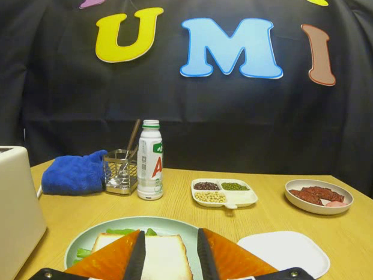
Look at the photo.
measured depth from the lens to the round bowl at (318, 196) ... 16.4 inches
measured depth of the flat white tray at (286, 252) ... 8.7 inches
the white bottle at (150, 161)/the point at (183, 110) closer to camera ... the white bottle at (150, 161)
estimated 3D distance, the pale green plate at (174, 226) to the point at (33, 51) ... 50.1 inches
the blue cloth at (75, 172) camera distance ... 17.1 inches
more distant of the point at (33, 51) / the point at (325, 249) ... the point at (33, 51)
